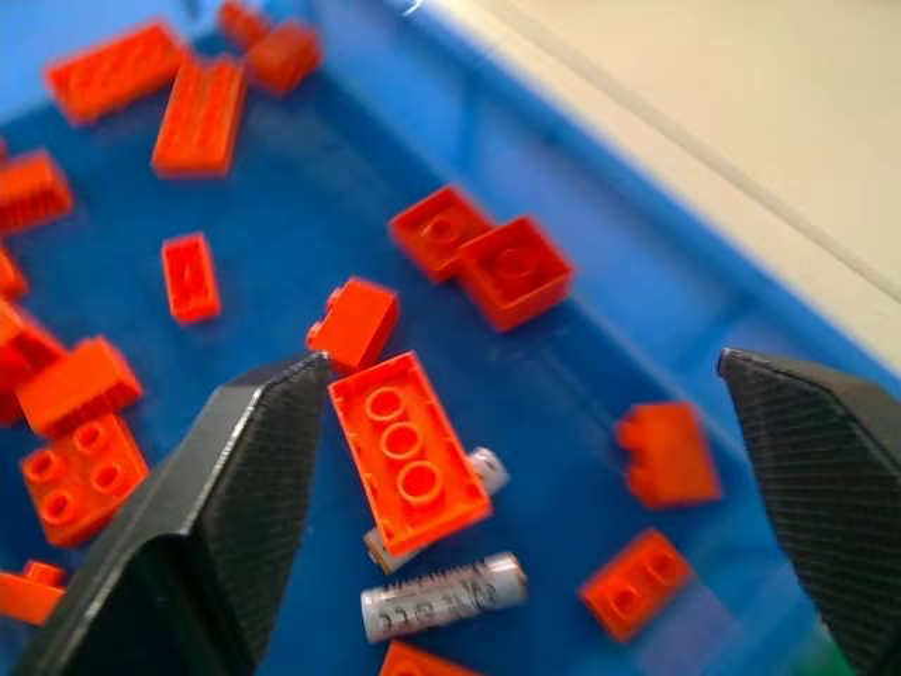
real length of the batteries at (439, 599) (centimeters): 4.7
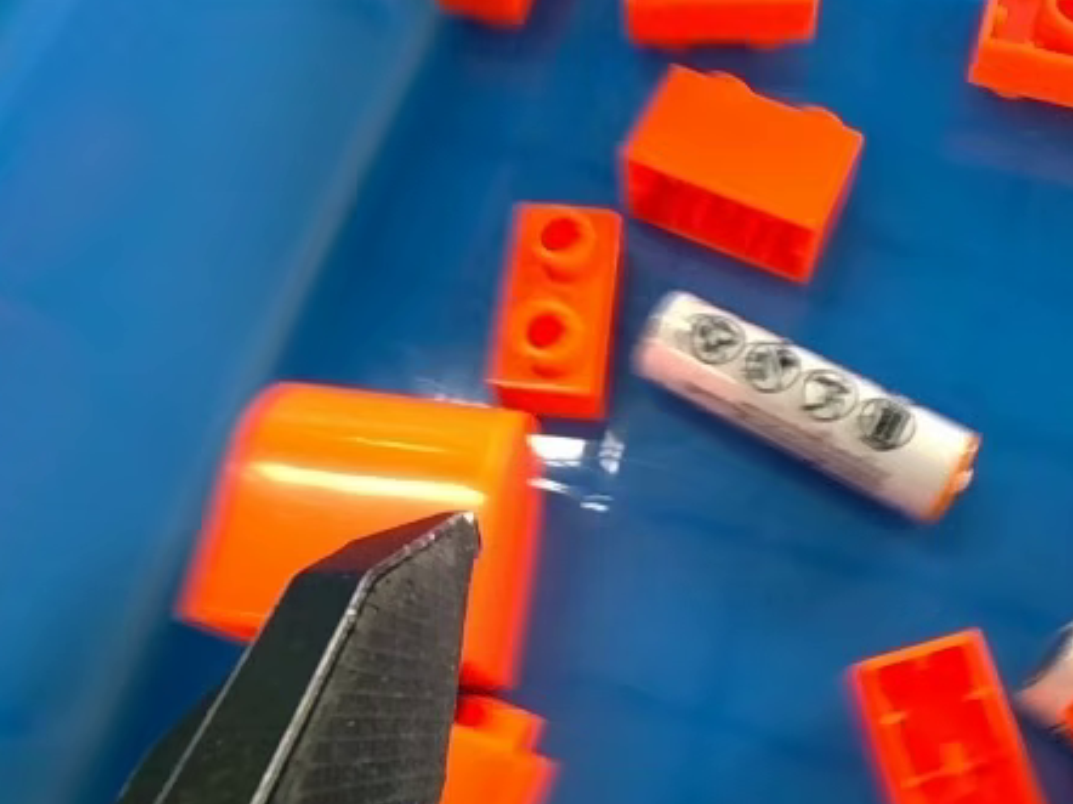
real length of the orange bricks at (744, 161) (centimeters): 3.7
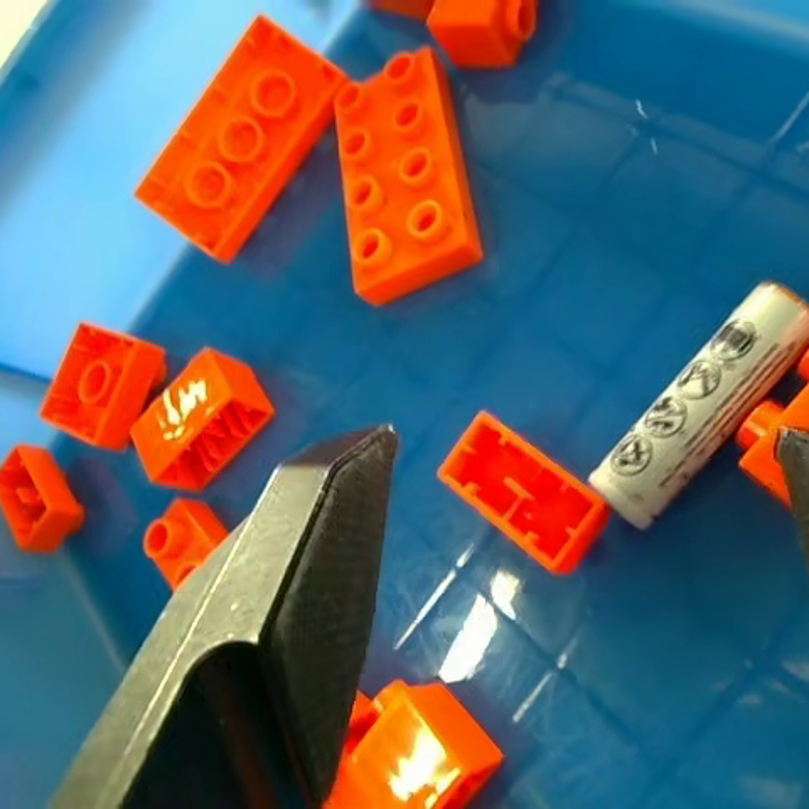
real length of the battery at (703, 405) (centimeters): 5.0
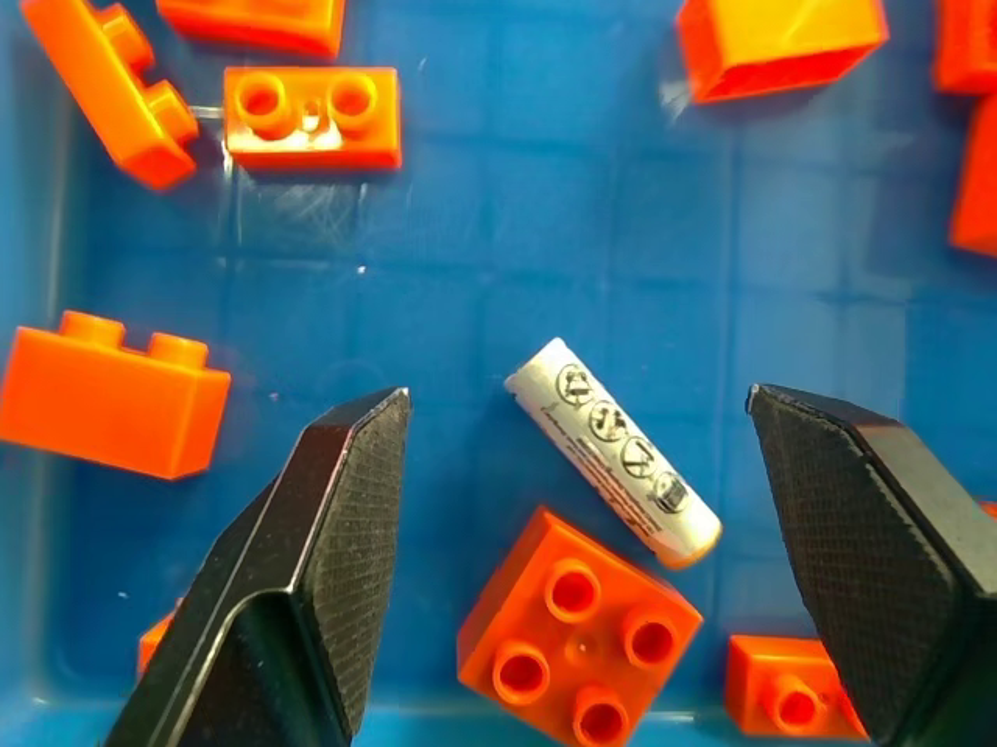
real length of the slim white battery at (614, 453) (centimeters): 5.2
